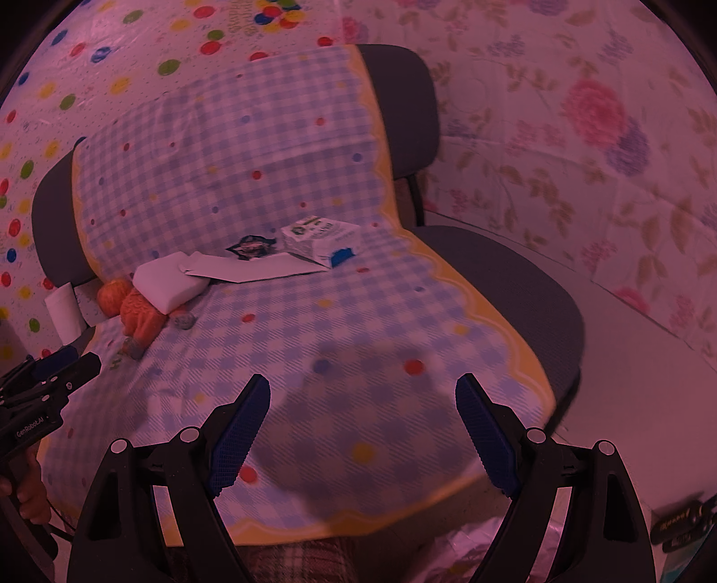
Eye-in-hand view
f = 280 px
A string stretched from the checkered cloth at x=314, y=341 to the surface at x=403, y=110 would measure 15.3 inches.
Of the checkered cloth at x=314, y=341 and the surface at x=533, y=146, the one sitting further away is the surface at x=533, y=146.
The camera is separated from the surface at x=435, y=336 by 9.0 inches.
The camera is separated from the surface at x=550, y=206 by 14.3 inches.
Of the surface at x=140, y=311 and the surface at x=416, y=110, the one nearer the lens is the surface at x=140, y=311.
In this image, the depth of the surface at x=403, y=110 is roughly 14.4 inches.
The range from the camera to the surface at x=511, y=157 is 15.1 inches.
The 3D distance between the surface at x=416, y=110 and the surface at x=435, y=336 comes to 14.8 inches.
